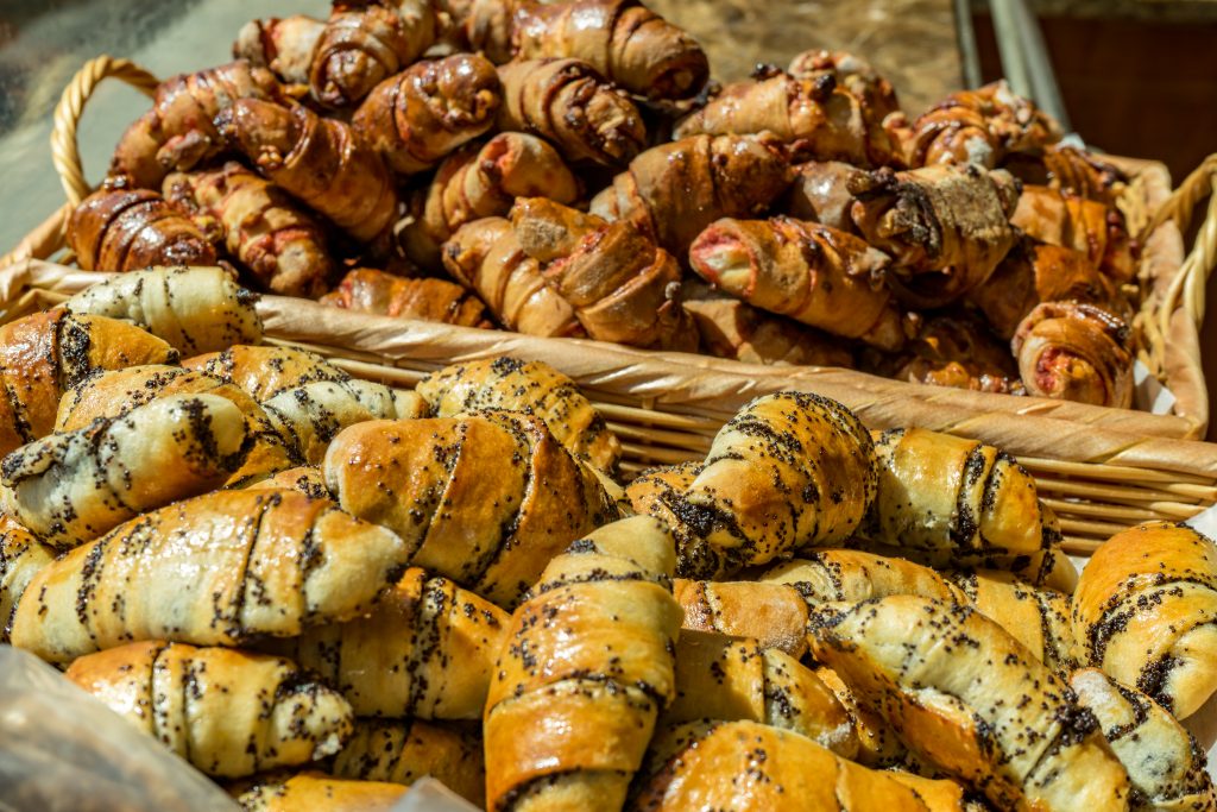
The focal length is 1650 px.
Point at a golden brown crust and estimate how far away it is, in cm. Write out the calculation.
Position in the image: (208, 574)
Edge pixels: (18, 608), (402, 542)
Size in pixels = √((402 − 18)² + (608 − 542)²) = 390 px
Actual size ≈ 11.1 cm
Depth = focal length × actual size / size in pixels = 1650 × 11.1 / 390 = 47.0 cm
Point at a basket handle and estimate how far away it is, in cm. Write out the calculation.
Position in the image: (77, 109)
Edge pixels: (60, 182), (115, 58)
Size in pixels = √((115 − 60)² + (182 − 58)²) = 136 px
Actual size ≈ 6.4 cm
Depth = focal length × actual size / size in pixels = 1650 × 6.4 / 136 = 77.6 cm
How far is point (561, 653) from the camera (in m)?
0.463
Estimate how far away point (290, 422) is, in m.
0.566
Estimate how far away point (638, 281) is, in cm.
69.8
